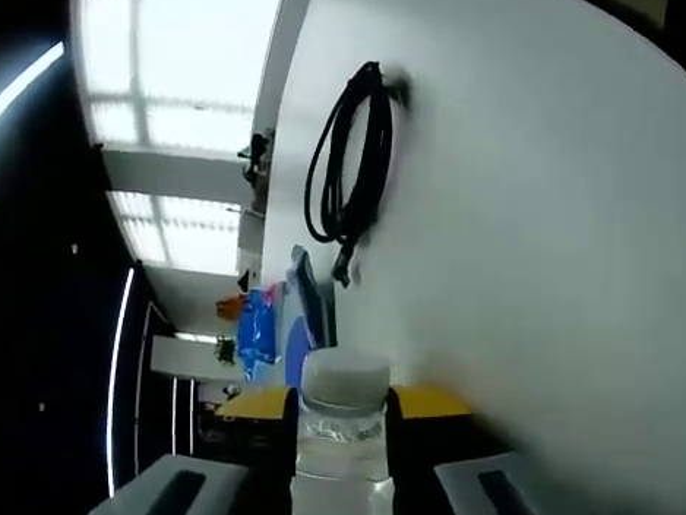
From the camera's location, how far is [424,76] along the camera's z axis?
0.14m

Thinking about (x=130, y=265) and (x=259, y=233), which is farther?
(x=130, y=265)

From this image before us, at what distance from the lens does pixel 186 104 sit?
6.848 feet

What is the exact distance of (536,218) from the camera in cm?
7.9

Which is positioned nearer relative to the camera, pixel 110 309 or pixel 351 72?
pixel 351 72

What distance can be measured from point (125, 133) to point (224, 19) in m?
1.45

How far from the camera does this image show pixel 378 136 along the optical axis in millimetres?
161

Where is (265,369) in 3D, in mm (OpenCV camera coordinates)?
(-107, 156, 401)

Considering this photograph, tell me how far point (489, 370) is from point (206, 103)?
2.67 m

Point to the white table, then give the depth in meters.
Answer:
[574, 209], 0.066 meters

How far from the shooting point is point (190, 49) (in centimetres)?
168.4

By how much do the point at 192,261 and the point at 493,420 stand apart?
4.53m

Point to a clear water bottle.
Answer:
[343,465]

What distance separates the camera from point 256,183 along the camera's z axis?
8.123 feet

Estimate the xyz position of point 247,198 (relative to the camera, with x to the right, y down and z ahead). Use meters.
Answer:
(-0.987, -0.605, 3.060)

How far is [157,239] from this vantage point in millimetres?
3582

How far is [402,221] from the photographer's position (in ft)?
0.52

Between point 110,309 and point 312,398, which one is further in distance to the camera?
point 110,309

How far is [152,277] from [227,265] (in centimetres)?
137.0

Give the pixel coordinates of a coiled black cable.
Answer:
[354, 151]
